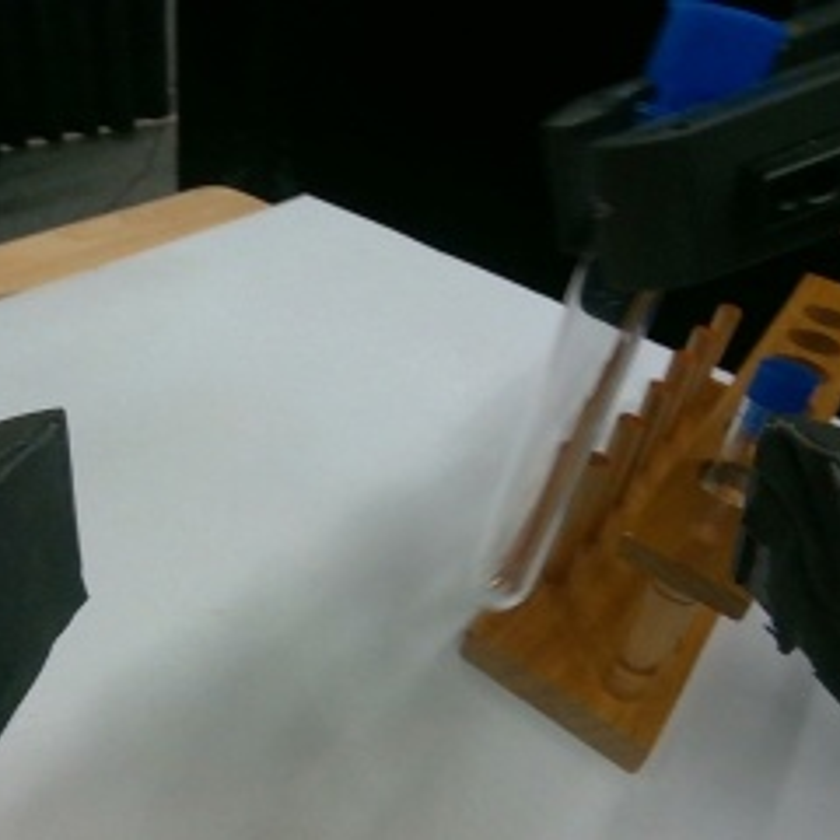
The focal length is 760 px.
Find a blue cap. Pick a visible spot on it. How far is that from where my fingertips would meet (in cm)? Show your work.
Where the fingertips would meet: at (401, 471), depth ~ 11.4 cm
Blue cap: at (719, 43), depth ~ 11.1 cm
Forward = object depth - fingertip depth = 11.1 - 11.4 = -0.3 cm
Right of the fingertips ~ 4.7 cm
Down from the fingertips ~ -6.3 cm
Straight-line distance = sqrt(forward**2 + right**2 + down**2) = sqrt((-0.3)**2 + 4.7**2 + (-6.3)**2) = 7.9 cm
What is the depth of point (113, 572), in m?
0.283
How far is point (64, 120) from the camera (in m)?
2.257
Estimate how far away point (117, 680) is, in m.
0.248
